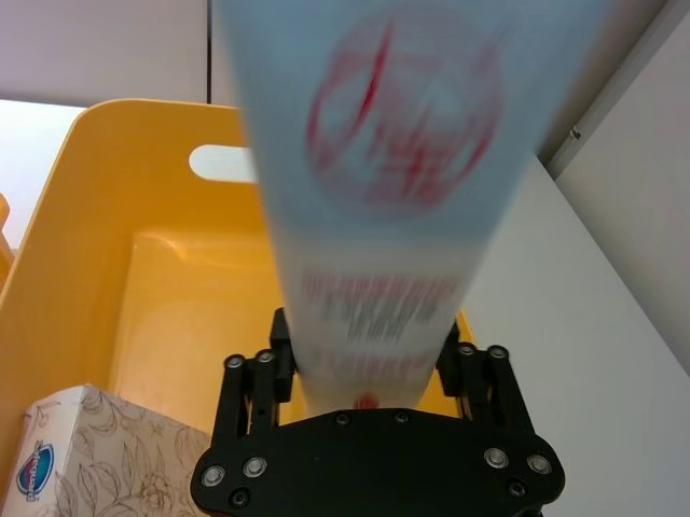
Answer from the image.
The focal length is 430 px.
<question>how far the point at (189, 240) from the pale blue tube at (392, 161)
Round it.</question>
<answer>30 centimetres.</answer>
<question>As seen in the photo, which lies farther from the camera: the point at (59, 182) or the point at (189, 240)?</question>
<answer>The point at (189, 240).</answer>
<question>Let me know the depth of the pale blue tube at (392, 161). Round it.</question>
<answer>8 centimetres.</answer>
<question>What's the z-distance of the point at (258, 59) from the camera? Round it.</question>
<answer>7 centimetres.</answer>
